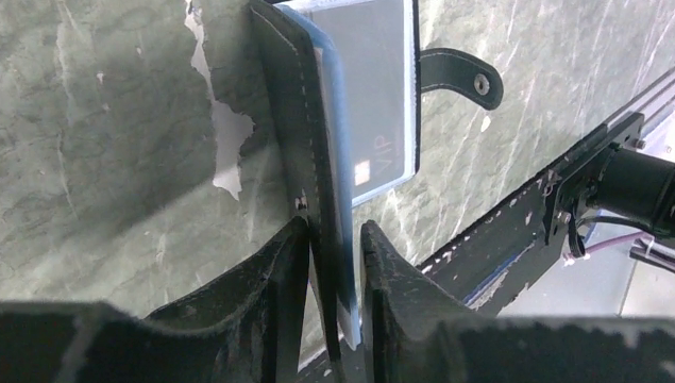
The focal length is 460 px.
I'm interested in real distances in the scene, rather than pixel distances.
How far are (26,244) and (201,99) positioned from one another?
2.66 inches

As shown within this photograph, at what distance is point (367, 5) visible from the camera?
6.97 inches

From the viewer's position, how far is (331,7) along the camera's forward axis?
0.554 feet

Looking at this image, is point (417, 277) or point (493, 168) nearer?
point (417, 277)

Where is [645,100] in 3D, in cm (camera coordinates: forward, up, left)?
(50.4, 10.4, -35.2)

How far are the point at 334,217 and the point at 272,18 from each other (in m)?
0.057

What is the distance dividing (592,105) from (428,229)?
0.230m

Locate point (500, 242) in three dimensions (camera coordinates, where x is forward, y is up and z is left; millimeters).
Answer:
(361, -40, -129)

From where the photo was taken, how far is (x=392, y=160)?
0.221m

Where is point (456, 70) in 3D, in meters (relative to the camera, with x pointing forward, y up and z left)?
(0.210, 0.056, -0.056)

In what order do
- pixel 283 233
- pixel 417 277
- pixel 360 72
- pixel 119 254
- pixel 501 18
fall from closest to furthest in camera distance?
pixel 417 277 < pixel 283 233 < pixel 119 254 < pixel 360 72 < pixel 501 18

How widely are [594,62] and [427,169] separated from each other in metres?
0.217

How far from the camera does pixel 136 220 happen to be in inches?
6.16

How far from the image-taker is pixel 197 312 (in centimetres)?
7.7

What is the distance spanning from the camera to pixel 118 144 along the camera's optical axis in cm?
14.3

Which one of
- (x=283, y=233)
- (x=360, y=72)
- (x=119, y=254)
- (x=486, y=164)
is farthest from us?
(x=486, y=164)

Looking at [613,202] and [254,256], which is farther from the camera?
[613,202]

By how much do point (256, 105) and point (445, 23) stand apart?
11.4cm

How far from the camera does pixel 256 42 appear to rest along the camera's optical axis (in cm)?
15.6

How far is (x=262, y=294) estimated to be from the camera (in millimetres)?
86

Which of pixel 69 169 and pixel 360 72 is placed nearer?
pixel 69 169

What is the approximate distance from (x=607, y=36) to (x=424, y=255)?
0.252 meters

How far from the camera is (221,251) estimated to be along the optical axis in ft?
0.607
